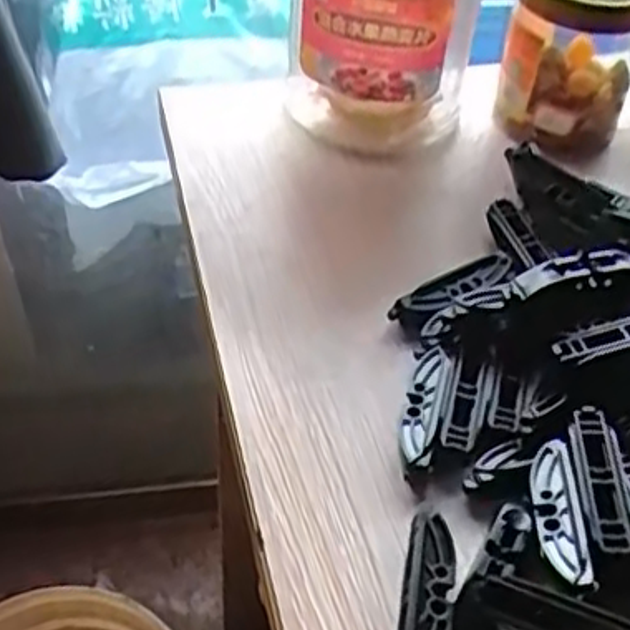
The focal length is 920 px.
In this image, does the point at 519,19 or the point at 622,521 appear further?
the point at 519,19

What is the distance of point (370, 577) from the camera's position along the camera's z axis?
386mm

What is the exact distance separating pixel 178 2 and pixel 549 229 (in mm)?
787

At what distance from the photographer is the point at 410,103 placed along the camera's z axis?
590 mm

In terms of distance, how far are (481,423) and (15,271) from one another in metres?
0.781

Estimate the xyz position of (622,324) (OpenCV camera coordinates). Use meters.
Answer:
(0.146, 0.004, 0.436)

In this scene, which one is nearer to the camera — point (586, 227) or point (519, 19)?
point (586, 227)

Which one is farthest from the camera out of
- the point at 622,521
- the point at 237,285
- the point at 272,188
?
the point at 272,188

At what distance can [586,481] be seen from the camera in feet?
1.263

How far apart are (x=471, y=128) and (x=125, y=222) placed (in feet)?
1.886

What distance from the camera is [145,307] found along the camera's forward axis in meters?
1.259

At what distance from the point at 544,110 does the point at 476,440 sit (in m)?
0.275

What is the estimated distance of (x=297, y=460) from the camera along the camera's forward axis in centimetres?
42.6

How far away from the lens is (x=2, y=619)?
0.910 metres

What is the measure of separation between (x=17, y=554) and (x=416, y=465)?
92.9 cm

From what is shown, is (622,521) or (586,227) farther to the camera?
(586,227)

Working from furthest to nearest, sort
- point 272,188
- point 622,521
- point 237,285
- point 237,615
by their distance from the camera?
point 237,615 → point 272,188 → point 237,285 → point 622,521

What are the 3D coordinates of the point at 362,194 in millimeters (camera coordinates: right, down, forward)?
(30, -76, 592)

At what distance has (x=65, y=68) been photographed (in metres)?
1.104

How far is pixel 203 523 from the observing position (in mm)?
1219

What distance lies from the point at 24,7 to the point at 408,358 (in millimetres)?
875

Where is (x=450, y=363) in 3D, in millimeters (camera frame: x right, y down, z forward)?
(66, 24, 450)

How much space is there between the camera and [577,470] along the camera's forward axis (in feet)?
1.276
